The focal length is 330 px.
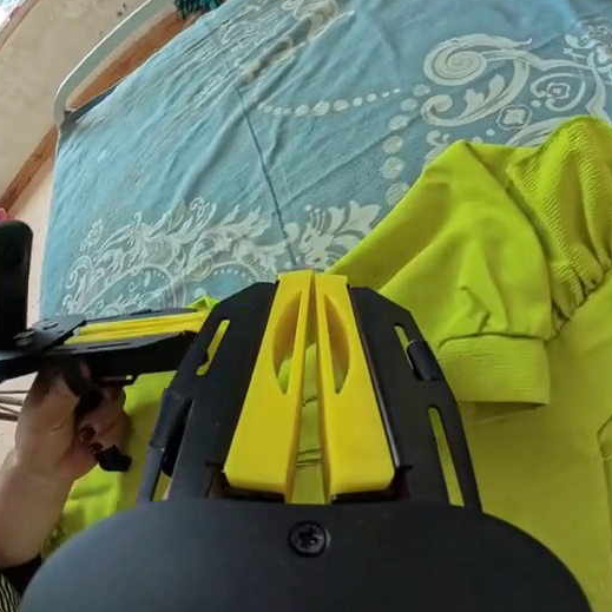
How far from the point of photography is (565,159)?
0.491 ft

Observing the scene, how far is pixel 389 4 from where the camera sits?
0.326m

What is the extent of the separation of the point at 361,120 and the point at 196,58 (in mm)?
418

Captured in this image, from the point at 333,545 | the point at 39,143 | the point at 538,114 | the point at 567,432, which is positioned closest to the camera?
the point at 333,545

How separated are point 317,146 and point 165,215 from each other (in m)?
0.206

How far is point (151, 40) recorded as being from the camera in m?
1.904

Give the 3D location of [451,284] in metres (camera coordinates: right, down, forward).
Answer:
(0.088, -0.012, 0.189)

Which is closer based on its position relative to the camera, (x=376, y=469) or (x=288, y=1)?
(x=376, y=469)

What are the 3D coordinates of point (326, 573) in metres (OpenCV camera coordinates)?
(0.003, 0.041, 0.042)

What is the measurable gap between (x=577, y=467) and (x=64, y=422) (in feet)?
1.091

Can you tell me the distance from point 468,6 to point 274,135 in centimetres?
30.2

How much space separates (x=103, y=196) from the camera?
470mm

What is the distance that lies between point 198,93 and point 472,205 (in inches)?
18.09

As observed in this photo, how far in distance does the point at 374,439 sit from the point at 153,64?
825 millimetres

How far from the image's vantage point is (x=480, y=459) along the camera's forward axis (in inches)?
6.78

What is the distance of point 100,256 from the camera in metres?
0.423

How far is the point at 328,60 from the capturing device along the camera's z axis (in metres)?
0.341

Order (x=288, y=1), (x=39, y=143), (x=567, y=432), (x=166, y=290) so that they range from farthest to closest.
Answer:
(x=39, y=143) → (x=288, y=1) → (x=166, y=290) → (x=567, y=432)

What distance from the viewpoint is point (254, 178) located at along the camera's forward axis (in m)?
0.334

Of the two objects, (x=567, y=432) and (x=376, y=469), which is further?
(x=567, y=432)

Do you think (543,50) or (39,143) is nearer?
(543,50)

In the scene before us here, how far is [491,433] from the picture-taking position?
17.4 centimetres

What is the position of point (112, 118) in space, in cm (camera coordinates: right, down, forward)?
(-41.2, -38.8, 56.0)
